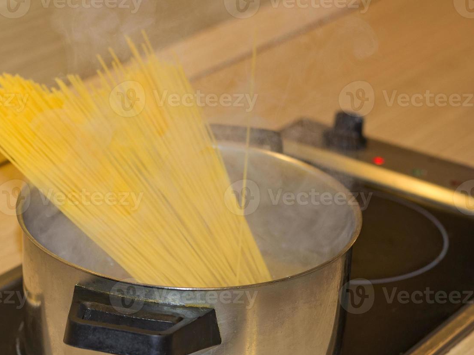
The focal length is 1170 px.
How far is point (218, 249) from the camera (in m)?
0.710
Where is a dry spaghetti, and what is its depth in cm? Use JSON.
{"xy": [127, 162], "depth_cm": 70.4}
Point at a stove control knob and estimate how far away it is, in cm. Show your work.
Position in the image: (346, 132)
Edges: (326, 144), (363, 122)
Size in the image = sqrt((363 - 326)^2 + (144 - 122)^2) = 43 px
Physical size: about 3.5 cm
Depth = focal length * physical size / size in the image = 1170 * 3.5 / 43 = 95.2 cm
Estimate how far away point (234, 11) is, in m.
1.117
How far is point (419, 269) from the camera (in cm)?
81.7
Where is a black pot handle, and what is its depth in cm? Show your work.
Position in the image: (138, 326)
Edges: (67, 318), (219, 334)
Size in the image = sqrt((219 - 67)^2 + (334 - 318)^2) = 153 px
Physical size: about 7.9 cm
Depth = focal length * physical size / size in the image = 1170 * 7.9 / 153 = 60.4 cm
